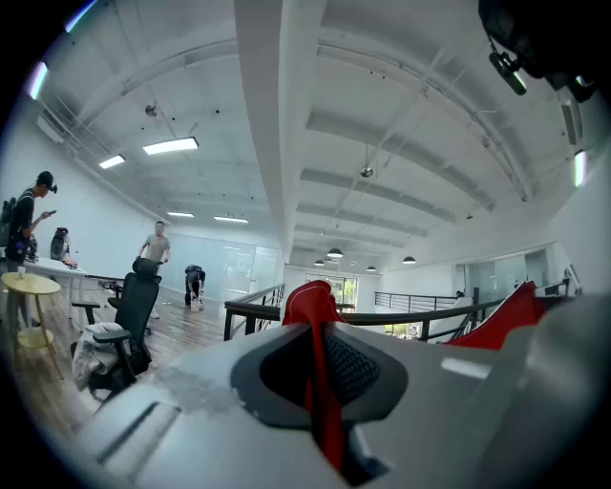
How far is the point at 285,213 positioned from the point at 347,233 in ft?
13.505

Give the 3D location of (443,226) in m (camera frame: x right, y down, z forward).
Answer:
(4.947, -0.869, 4.248)

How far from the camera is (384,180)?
3.181 metres

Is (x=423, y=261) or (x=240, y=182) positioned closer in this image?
(x=240, y=182)

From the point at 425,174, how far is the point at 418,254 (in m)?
3.930

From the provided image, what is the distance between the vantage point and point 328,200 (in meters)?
4.327

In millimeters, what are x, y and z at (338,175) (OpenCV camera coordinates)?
(681, -1864, 3327)

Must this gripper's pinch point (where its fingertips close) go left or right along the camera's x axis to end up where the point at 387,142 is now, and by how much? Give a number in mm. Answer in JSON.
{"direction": "right", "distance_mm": 1385}

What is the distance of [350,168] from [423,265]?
4.974 metres

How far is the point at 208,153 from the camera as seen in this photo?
8.707ft

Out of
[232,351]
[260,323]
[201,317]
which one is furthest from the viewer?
[201,317]

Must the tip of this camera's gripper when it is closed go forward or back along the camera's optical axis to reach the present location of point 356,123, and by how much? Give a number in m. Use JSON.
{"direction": "forward", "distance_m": 1.805}

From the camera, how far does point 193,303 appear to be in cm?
306.9

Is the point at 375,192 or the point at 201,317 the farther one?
the point at 375,192

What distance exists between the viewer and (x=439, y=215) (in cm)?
376.2

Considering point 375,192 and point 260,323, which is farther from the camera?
point 375,192

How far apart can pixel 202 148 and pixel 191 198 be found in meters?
2.813

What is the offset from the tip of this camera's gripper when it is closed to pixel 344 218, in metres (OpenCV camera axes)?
(1.151, -1.167, 4.813)

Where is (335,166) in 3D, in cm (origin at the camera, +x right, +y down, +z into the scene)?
(56.7, -193.5, 305.0)

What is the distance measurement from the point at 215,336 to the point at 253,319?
6.966 feet

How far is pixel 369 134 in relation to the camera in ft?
6.740

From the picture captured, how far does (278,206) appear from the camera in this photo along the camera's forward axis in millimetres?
1939

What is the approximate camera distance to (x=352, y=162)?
9.370 feet

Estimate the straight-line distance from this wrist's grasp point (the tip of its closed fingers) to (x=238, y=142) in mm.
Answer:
3672

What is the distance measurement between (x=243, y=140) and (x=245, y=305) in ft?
10.602

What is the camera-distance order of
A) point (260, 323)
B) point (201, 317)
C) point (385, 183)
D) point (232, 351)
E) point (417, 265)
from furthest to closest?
1. point (417, 265)
2. point (385, 183)
3. point (201, 317)
4. point (260, 323)
5. point (232, 351)

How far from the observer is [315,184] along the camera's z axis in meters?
3.682
